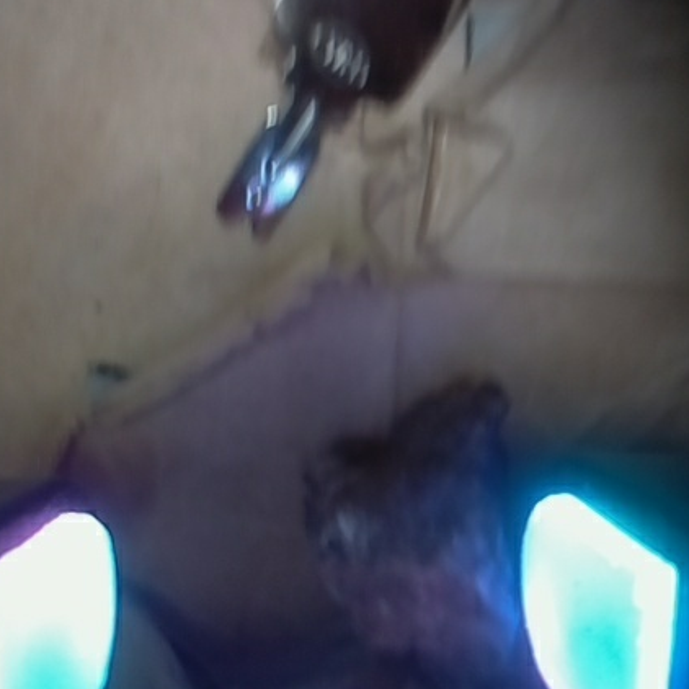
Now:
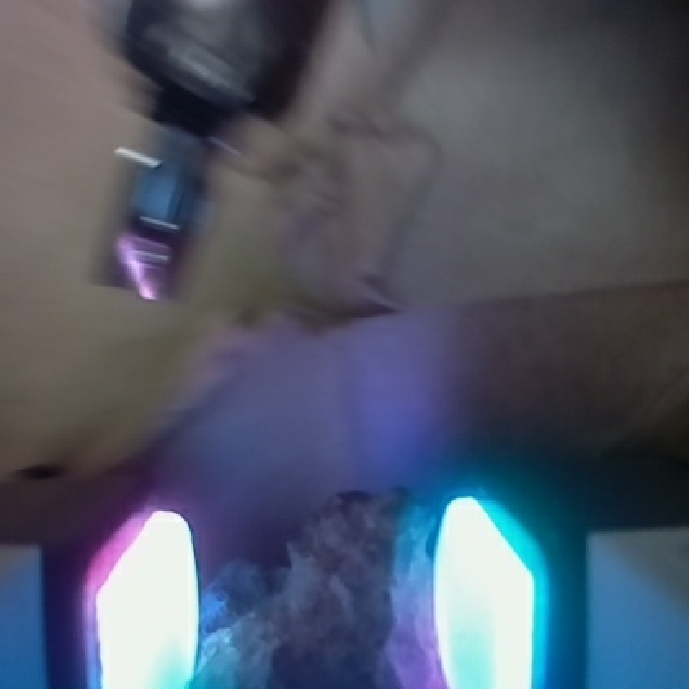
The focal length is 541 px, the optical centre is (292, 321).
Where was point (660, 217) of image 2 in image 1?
[674, 232]
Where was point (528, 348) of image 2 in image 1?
[554, 321]
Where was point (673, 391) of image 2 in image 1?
[665, 374]
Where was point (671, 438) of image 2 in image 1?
[658, 413]
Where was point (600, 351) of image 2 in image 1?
[611, 332]
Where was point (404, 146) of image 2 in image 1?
[483, 143]
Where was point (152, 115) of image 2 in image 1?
[290, 85]
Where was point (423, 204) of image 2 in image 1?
[490, 192]
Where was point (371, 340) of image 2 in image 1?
[429, 295]
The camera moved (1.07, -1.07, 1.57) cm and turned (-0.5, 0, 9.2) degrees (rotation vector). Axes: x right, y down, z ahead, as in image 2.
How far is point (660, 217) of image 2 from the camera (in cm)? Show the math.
Match in image 1: (674, 232)
Lens distortion: too large to triangulate
Estimated depth ≈ 6.2 cm
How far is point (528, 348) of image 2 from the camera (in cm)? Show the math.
Match in image 1: (554, 321)
Lens distortion: small
Corrected for the turn = (554, 321) rotated by (0.5, 0, -9.2) degrees = (550, 274)
Parallax in y = 274 − 348 = -74 px
Pixels from centre = 274 − 321 = -47 px
Depth = (focal length × move down − pixels from centre × move ahead) ÷ parallax = (541 × (-1.07) − (-47) × 1.57) ÷ (-74) = (-578.87 − (-73.79)) ÷ (-74) = -505.08 ÷ (-74) = 6.8 cm
